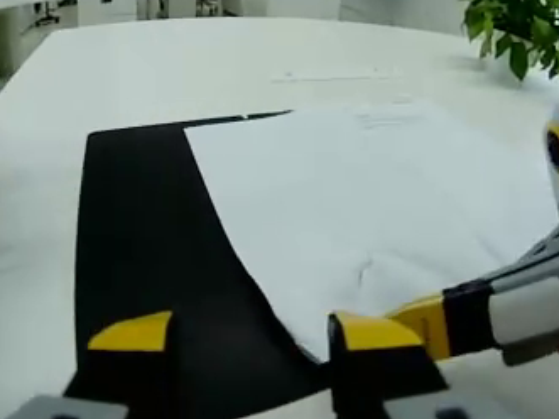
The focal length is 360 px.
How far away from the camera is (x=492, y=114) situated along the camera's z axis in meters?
0.541

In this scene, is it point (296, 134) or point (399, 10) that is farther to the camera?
point (399, 10)

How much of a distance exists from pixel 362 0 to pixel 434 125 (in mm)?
3526

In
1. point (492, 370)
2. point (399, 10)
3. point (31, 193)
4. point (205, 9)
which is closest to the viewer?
point (492, 370)

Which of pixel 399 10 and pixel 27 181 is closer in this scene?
pixel 27 181

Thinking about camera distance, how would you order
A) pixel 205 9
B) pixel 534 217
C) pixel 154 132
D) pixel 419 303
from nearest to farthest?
1. pixel 419 303
2. pixel 534 217
3. pixel 154 132
4. pixel 205 9

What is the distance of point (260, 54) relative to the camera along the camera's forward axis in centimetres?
64.2

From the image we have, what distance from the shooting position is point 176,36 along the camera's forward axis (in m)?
0.727

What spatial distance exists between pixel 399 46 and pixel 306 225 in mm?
841

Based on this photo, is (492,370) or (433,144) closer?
(492,370)

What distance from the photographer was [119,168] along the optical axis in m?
0.304

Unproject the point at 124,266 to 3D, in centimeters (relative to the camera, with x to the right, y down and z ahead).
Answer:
(-10.3, 4.1, 22.1)

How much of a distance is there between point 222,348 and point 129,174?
0.188m

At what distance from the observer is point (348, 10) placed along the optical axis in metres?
3.425

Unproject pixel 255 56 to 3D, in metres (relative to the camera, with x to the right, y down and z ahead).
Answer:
(-0.043, -0.290, 0.631)

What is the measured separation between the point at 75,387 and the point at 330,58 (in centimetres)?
72.2

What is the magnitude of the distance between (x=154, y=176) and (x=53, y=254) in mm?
118

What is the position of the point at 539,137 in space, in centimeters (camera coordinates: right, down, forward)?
(45.6, -10.2, 48.8)

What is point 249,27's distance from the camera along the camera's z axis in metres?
0.859

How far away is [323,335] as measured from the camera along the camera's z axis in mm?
197

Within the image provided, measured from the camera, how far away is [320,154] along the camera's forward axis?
350mm

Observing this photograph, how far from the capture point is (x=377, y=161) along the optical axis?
1.135 feet

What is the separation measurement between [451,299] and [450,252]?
5.21 inches
